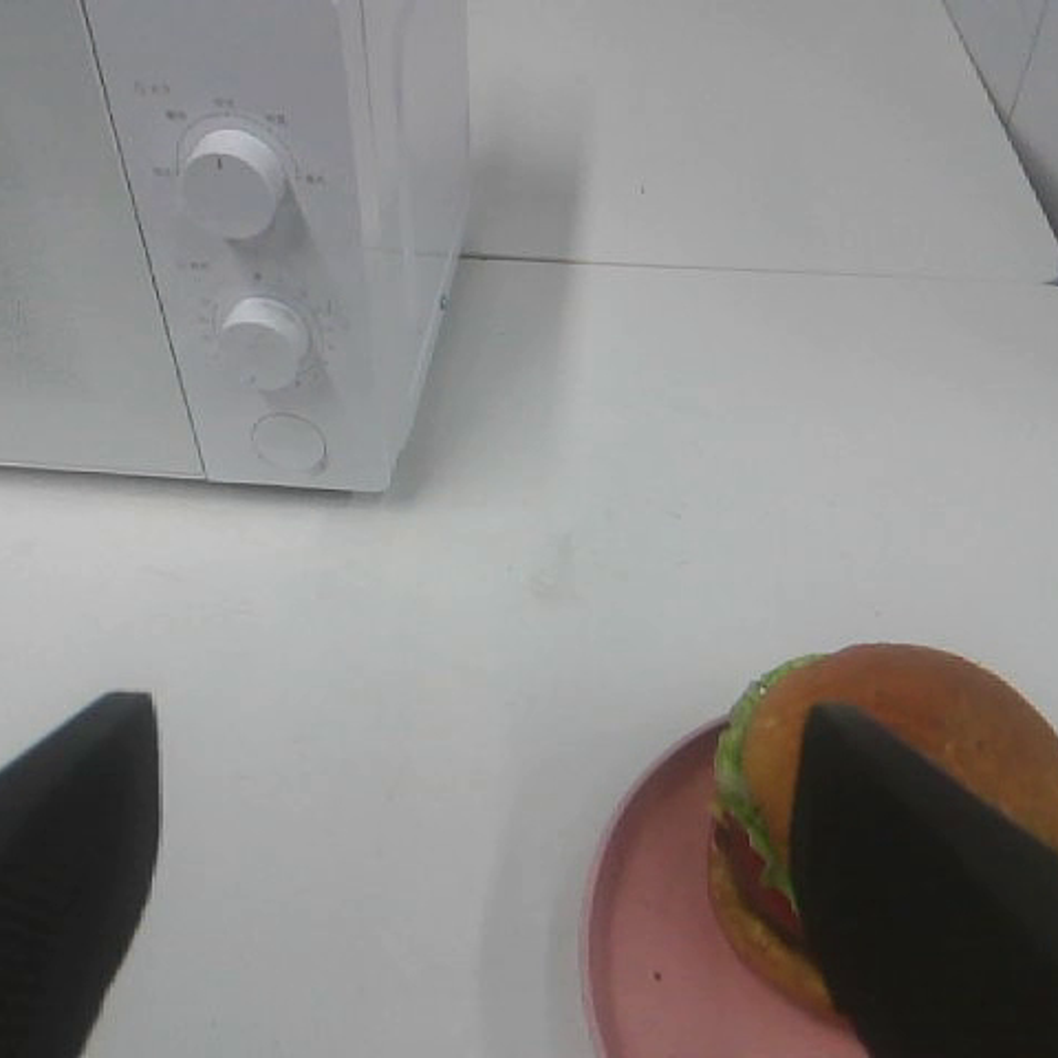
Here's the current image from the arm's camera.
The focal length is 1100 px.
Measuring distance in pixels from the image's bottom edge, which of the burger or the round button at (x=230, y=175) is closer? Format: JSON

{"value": "the burger"}

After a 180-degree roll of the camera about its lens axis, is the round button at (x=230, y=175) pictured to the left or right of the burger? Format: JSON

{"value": "right"}

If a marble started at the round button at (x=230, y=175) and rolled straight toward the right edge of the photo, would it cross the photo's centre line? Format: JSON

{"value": "yes"}

